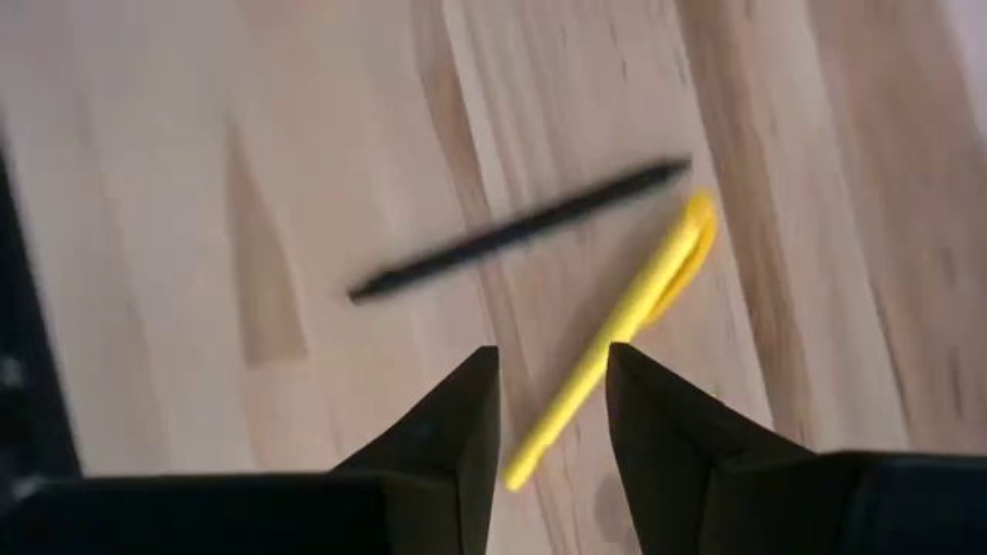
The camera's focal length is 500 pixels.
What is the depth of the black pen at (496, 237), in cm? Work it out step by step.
Physical size ≈ 14.8 cm
Endpoints: (349, 296), (690, 161)
Size in the image = sqrt((690 - 349)^2 + (296 - 161)^2) = 367 px
Depth = focal length * physical size / size in the image = 500 * 14.8 / 367 = 20.2 cm
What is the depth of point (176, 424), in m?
0.231
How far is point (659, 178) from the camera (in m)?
0.188
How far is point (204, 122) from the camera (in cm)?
22.3
